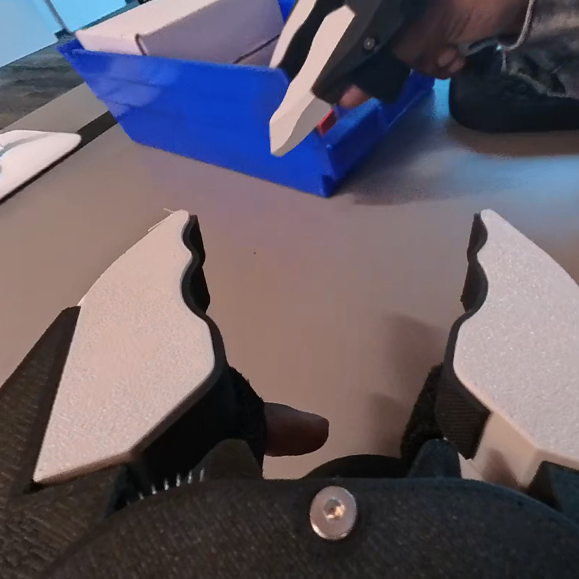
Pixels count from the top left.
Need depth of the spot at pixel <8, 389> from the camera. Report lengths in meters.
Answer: 0.078 m
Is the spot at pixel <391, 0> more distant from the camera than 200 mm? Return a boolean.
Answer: False
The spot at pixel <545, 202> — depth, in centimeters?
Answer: 22.8 cm
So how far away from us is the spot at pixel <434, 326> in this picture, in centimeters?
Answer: 20.0 cm
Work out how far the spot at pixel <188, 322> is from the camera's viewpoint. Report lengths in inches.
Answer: 3.4 in
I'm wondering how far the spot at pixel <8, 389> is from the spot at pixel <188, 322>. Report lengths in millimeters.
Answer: 30 mm
